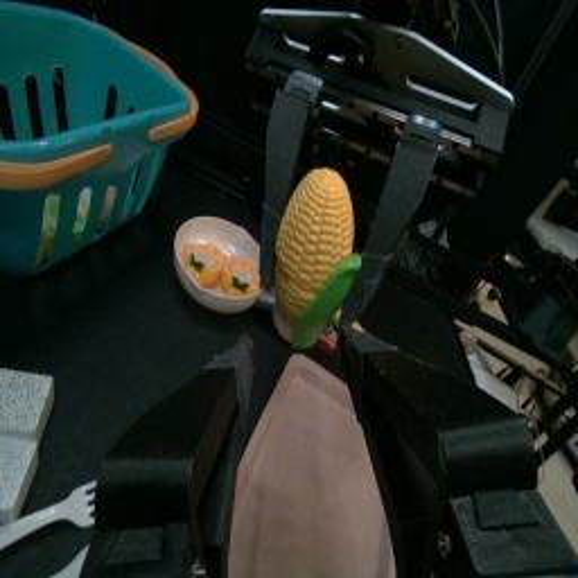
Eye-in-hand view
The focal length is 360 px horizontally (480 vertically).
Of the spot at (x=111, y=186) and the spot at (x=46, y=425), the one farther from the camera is the spot at (x=111, y=186).
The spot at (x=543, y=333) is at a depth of 64.7 centimetres.
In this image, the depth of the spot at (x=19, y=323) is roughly 28.9 centimetres.
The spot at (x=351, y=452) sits 34.7 centimetres from the camera.
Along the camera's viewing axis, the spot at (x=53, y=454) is 24.6 centimetres out.
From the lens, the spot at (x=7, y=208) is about 25.7 centimetres away.
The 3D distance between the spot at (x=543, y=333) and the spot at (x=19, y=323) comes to 77.8 centimetres.
